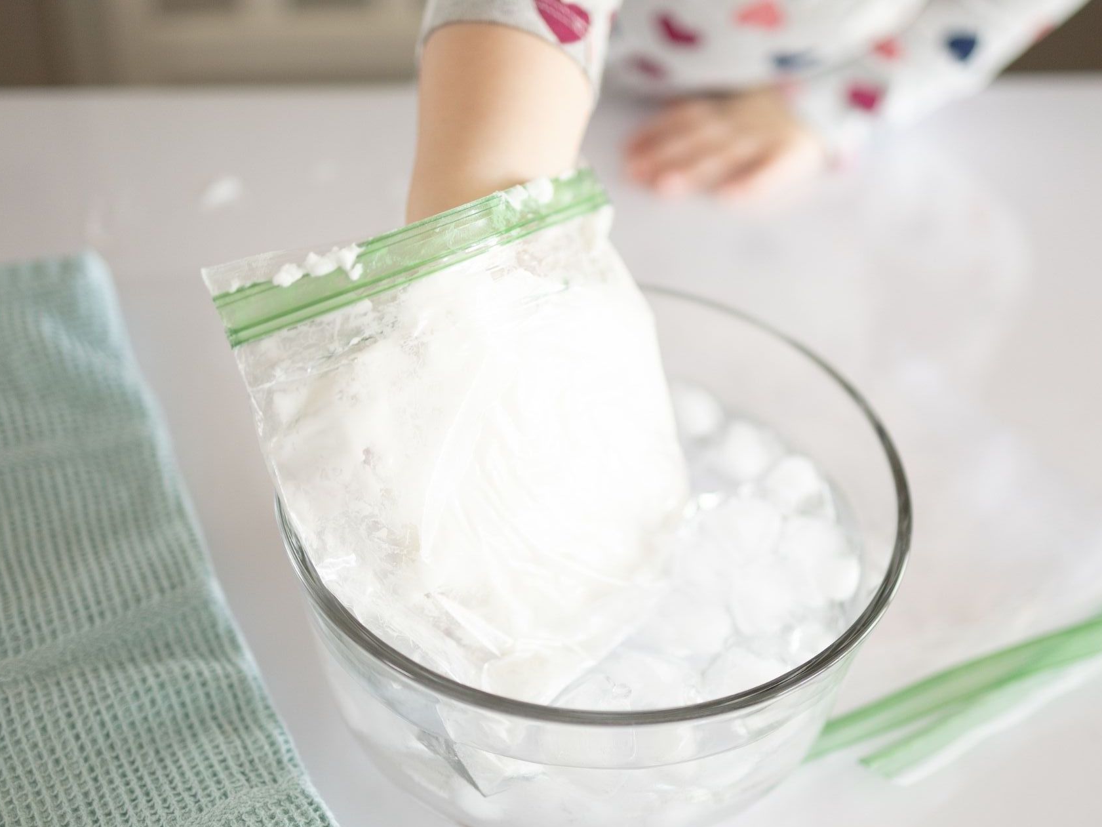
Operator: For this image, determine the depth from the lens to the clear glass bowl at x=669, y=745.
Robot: 22.7 inches
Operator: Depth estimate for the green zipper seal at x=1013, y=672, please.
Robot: 27.7 inches
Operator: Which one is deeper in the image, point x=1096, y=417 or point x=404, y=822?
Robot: Point x=1096, y=417
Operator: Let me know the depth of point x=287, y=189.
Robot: 36.2 inches
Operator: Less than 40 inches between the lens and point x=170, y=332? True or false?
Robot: True
